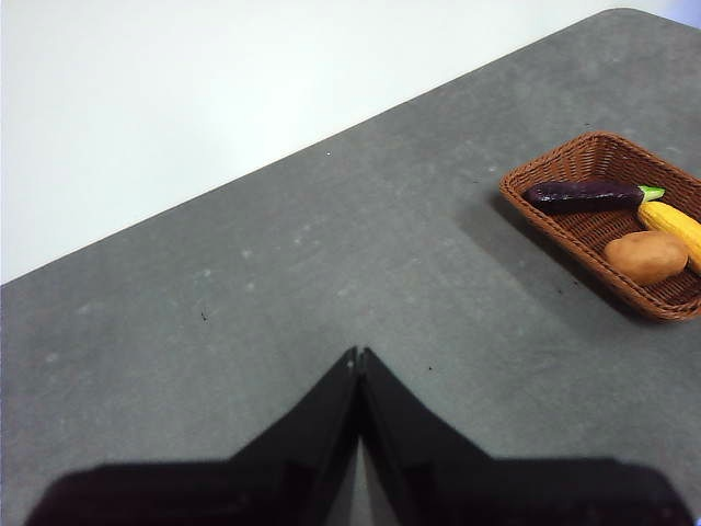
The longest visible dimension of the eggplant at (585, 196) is 17.3 cm.
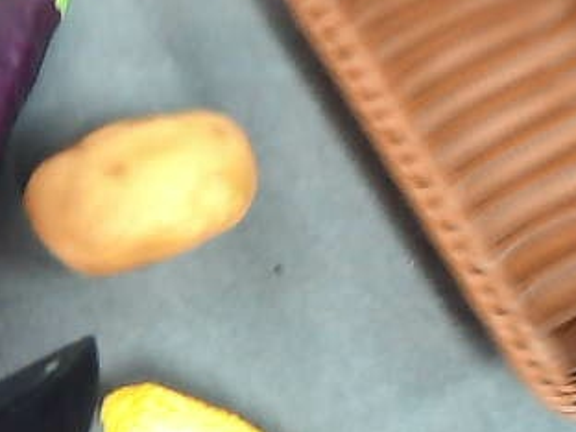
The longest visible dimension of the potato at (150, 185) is 9.1 cm.
